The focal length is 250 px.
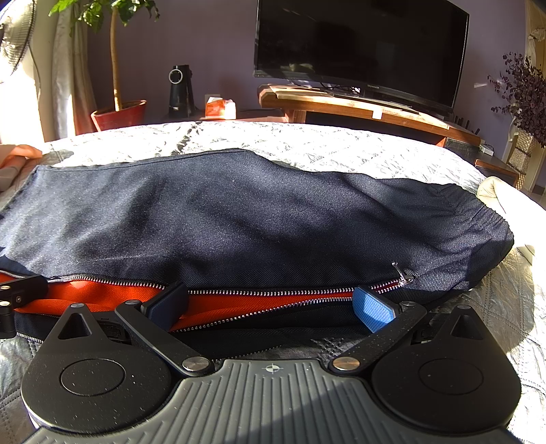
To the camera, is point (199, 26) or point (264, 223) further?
point (199, 26)

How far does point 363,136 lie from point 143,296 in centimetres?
47.5

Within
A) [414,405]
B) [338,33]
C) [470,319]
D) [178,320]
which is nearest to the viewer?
[414,405]

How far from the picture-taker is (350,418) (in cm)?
3.7

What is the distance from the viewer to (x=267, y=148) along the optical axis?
0.371 meters

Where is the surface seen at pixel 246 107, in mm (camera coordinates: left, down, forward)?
(132, -623, 1192)

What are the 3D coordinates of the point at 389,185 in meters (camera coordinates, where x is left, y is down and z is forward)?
(-0.117, -0.043, 0.232)

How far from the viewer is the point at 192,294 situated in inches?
5.71

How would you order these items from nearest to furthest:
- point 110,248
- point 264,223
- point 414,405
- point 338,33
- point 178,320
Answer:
point 414,405 < point 178,320 < point 110,248 < point 264,223 < point 338,33

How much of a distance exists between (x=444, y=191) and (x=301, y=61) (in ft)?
3.056

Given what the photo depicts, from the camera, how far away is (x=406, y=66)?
2.908 feet

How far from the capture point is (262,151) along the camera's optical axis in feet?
1.189

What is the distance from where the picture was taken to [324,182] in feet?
0.804

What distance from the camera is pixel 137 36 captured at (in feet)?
2.917

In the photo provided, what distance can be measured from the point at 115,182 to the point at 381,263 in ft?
0.933

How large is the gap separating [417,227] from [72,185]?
38.9 cm

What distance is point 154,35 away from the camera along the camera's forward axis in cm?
91.2

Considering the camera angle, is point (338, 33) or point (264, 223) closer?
point (264, 223)

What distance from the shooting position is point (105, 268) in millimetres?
147

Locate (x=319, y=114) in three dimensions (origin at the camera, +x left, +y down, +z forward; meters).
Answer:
(-0.185, -0.445, 0.908)

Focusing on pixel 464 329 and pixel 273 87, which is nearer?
pixel 464 329

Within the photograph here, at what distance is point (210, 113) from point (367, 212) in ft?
3.145

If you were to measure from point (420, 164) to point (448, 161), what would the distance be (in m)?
0.126
